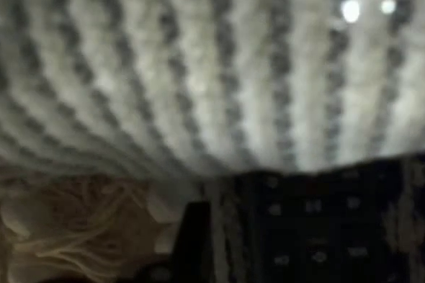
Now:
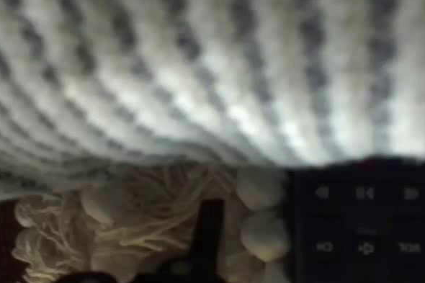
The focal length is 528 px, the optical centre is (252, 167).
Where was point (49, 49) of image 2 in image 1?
out of view
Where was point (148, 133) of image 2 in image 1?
[55, 143]
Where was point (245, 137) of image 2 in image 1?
[140, 151]
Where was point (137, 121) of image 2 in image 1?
[45, 132]
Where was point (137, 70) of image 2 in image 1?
[42, 88]
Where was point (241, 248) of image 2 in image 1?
hidden
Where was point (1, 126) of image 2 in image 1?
out of view
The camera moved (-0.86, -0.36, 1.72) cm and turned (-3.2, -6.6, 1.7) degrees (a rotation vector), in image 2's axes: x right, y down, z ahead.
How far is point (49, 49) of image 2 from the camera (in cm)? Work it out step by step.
Same point in image 1: out of view, so can't triangulate
Depth by eye ≈ 6.6 cm
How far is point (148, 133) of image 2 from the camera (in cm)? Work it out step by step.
Same point in image 1: (55, 143)
Lens distortion: small
Corrected for the turn = (55, 143) rotated by (3.2, 6.6, -1.7) degrees = (120, 119)
Shift in x = 120 − 148 = -28 px
Pixels from centre = 120 − 252 = -132 px
Depth = (focal length × move right − pixels from centre × move ahead) ÷ shift = (528 × (-0.86) − (-132) × 1.72) ÷ (-28) = (-454.08 − (-227.04)) ÷ (-28) = -227.04 ÷ (-28) = 8.1 cm
